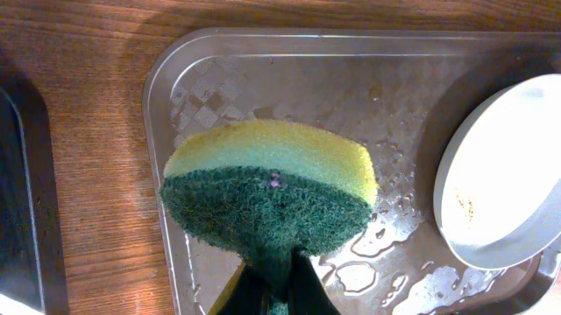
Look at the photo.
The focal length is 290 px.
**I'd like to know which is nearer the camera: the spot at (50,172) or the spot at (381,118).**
Going with the spot at (50,172).

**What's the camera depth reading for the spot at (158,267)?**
About 21.2 cm from the camera.

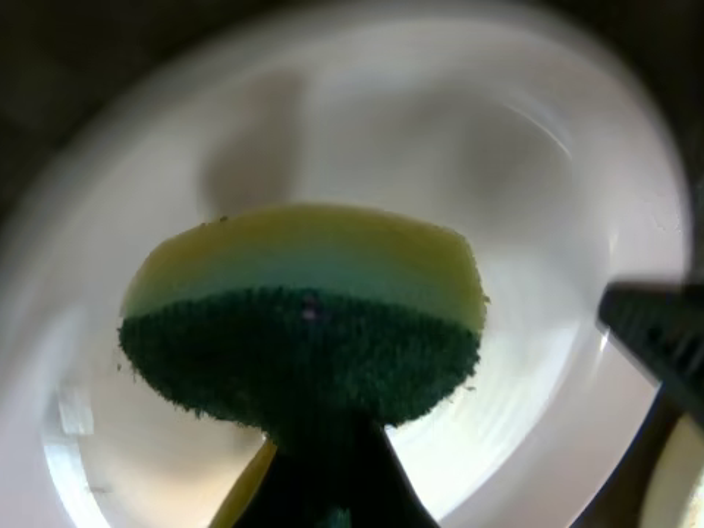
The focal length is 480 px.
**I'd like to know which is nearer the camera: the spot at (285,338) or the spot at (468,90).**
Going with the spot at (285,338).

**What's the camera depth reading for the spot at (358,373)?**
About 7.9 cm from the camera.

